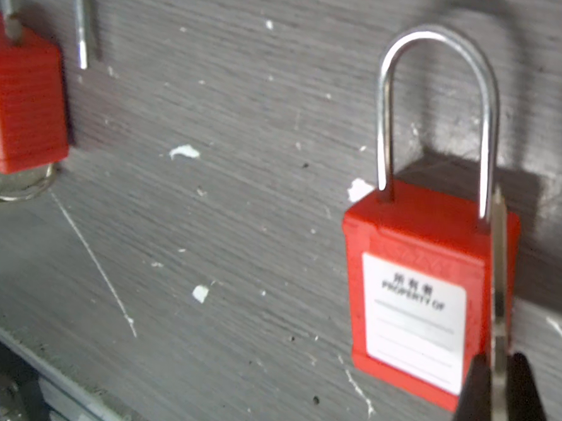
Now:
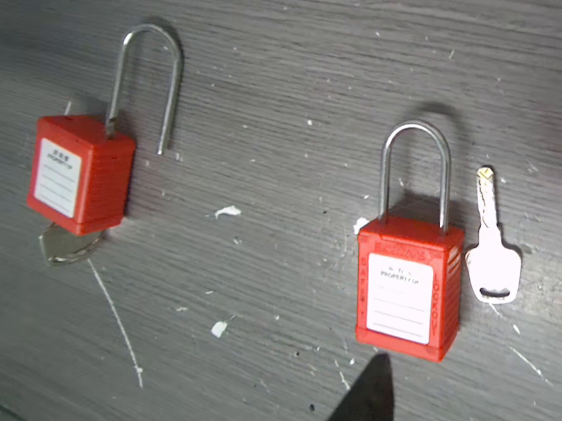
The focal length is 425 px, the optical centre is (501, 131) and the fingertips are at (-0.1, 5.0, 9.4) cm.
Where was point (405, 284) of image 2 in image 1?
[422, 307]
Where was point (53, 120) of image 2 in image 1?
out of view
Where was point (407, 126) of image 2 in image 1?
[419, 35]
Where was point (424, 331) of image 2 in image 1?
[454, 377]
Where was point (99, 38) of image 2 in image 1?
out of view
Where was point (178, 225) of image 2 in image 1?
[132, 163]
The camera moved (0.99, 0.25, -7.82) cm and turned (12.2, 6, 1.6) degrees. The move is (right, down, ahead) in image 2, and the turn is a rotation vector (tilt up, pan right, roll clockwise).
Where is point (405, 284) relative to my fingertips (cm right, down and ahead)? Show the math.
Same point in image 1: (422, 307)
Lens distortion: small
With the camera's turn undone = (422, 307) rotated by (-12.2, -6, -1.6) degrees = (369, 436)
Disparity in y = 436 - 284 = 152 px
Pixels from centre = 436 - 131 = 305 px
Depth = (focal length * move down - pixels from centre * move ahead) / disparity = (425 * 0.25 - 305 * (-7.82)) / 152 = (106.25 - (-2385.1)) / 152 = 2491.35 / 152 = 16.4 cm
Right of the camera ~ -3.7 cm
Down from the camera ~ 5.5 cm
Offset = (right, down, depth) - fingertips = (-3.7, 5.5, 16.4) - (-0.1, 5.0, 9.4) = (-3.6, 0.5, 7.0) cm
Between the fingers? no
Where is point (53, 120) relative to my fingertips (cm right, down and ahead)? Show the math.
Same point in image 1: out of view, so can't triangulate
Estimated depth ~ 20.8 cm
Right of the camera = (x - centre x) * depth / focal length = (53 - 501) * 20.8 / 425 = -21.9 cm
Down from the camera = (y - centre y) * depth / focal length = (120 - 131) * 20.8 / 425 = -0.5 cm
Offset = (right, down, depth) - fingertips = (-21.9, -0.5, 20.8) - (-0.1, 5.0, 9.4) = (-21.8, -5.5, 11.4) cm
Between the fingers? no
